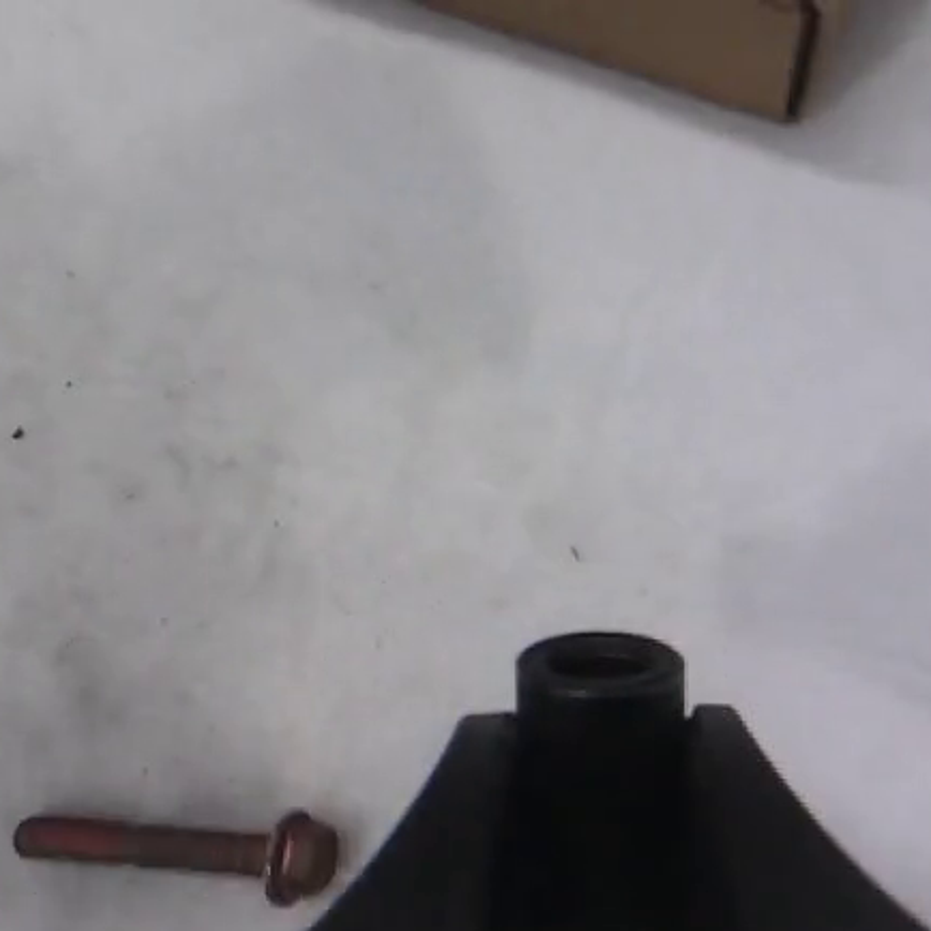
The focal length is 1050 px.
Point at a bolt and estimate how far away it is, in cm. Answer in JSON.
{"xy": [176, 846], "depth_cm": 23.8}
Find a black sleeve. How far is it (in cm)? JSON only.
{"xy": [597, 837], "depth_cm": 10.2}
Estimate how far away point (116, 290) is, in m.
0.267
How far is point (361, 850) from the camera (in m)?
0.244
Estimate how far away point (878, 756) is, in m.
0.233
